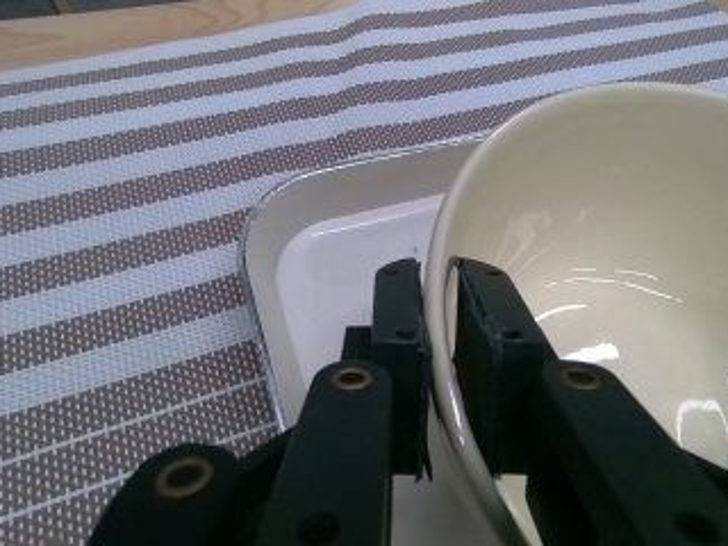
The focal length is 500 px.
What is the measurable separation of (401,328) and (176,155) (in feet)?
0.423

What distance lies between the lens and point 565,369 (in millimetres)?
68

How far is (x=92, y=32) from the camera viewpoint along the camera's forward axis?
224 millimetres

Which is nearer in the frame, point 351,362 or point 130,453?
point 351,362

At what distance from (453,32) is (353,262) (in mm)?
132

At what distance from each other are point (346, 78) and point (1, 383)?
0.155 m

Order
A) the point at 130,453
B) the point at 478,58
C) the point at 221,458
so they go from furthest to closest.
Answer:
the point at 478,58 → the point at 130,453 → the point at 221,458

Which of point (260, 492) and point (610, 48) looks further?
point (610, 48)

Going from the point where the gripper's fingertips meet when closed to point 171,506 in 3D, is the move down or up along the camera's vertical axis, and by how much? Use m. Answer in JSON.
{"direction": "down", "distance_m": 0.017}

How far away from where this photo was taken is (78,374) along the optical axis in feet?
0.442

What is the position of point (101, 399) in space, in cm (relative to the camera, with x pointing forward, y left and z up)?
(13.2, 6.8, -3.3)

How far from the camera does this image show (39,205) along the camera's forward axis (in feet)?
0.527

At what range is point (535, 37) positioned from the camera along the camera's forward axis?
0.226 metres

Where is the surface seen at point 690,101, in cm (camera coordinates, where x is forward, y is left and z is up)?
(10.9, -7.5, 3.9)

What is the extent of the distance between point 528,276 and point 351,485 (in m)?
0.108

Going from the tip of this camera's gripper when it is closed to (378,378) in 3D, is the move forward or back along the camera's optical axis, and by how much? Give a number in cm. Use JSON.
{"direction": "back", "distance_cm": 4.3}

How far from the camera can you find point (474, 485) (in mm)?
68

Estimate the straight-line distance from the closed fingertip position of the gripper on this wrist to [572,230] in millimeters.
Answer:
56

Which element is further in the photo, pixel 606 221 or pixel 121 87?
pixel 121 87

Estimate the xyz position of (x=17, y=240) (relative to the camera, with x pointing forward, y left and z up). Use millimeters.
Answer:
(154, 105, 10)

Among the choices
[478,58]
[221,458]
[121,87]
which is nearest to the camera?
[221,458]

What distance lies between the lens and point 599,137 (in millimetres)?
119

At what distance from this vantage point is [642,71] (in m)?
0.220

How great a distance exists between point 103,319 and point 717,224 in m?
0.168

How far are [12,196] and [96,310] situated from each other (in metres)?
0.053

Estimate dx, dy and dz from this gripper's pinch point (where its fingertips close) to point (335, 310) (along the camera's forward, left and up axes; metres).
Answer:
(0.035, 0.023, -0.004)

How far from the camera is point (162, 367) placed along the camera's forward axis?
0.137 m
